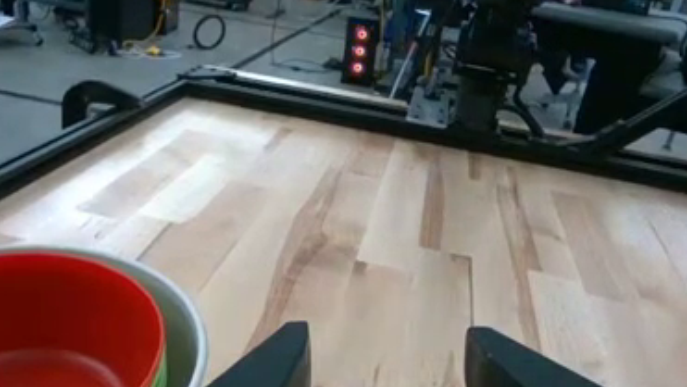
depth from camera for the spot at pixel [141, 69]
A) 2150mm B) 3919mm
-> B
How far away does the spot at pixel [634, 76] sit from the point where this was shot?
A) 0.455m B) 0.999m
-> B
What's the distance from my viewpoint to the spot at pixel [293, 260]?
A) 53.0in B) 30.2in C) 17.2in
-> C
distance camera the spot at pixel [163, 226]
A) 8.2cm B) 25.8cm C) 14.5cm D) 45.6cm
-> D
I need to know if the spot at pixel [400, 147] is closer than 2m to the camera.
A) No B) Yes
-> B
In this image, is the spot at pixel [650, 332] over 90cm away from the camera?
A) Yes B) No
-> B
